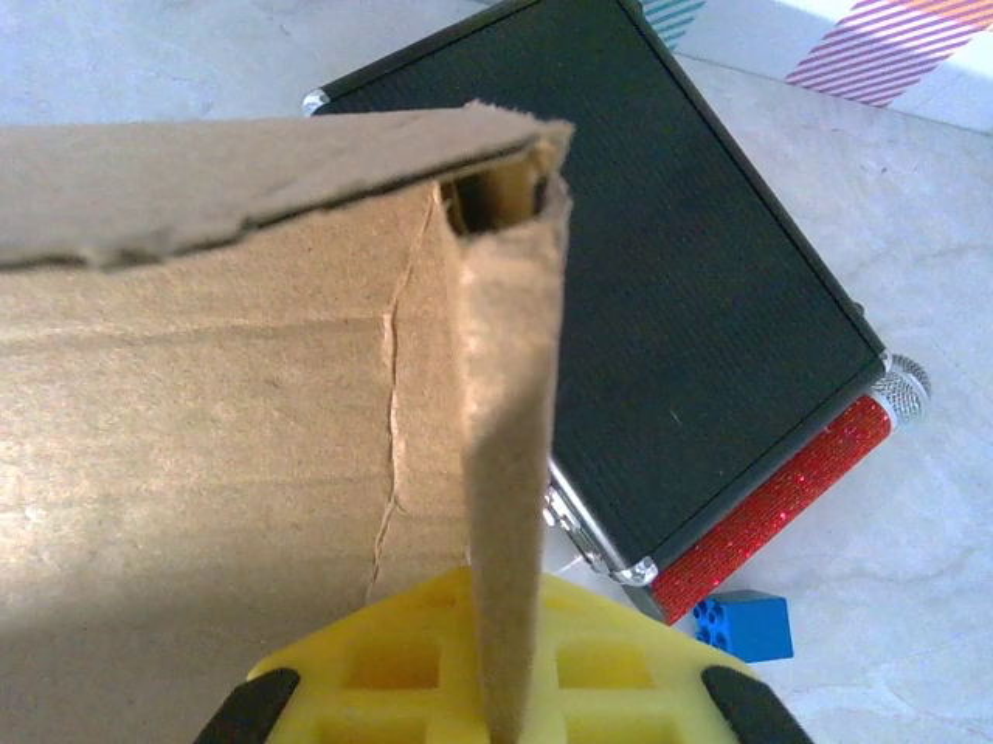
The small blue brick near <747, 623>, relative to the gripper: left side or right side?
right
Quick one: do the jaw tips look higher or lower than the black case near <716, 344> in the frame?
lower
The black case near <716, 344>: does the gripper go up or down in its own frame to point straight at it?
down
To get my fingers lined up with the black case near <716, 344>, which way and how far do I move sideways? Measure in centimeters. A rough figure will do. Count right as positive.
+12
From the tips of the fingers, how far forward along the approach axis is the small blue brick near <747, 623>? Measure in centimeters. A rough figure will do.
17
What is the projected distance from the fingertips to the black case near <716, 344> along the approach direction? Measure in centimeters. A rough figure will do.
23
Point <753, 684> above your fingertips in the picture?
no
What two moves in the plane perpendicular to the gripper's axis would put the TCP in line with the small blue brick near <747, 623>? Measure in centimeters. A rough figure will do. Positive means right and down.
[+14, +20]
